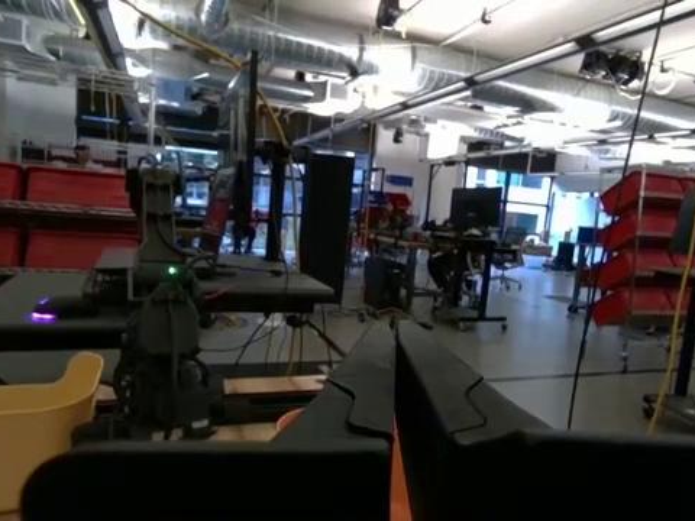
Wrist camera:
The actual distance between the spot at (x=31, y=100) and the spot at (x=9, y=249) is close to 2.96 m.
The z-distance from the camera to the spot at (x=9, y=249) is 2.22 m.
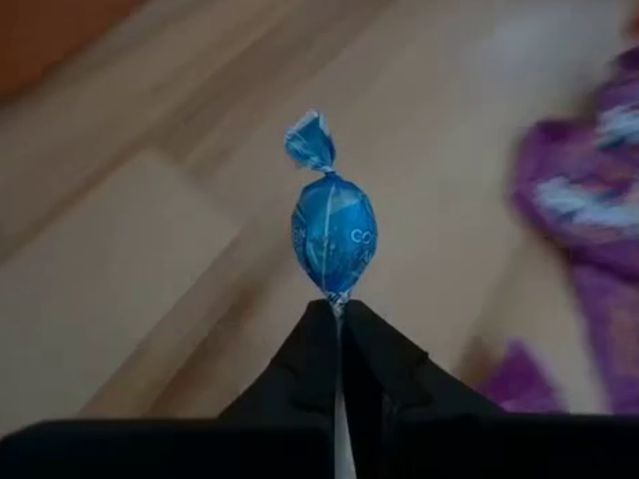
The actual distance between the spot at (x=434, y=216) and the spot at (x=288, y=263) is close to 0.07 m.
The z-distance from the camera to the spot at (x=361, y=346) is 0.08 m.
